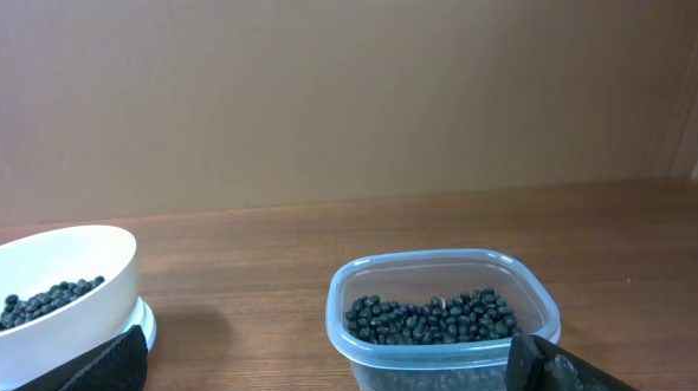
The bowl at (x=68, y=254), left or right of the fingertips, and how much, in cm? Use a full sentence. The side offset from the fingertips to the bowl at (x=68, y=254) works out to 27.0 centimetres left.
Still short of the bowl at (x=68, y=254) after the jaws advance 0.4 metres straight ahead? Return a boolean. False
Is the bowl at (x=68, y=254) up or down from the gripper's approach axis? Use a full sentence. In the tool frame, the vertical direction toward the bowl at (x=68, y=254) is down.
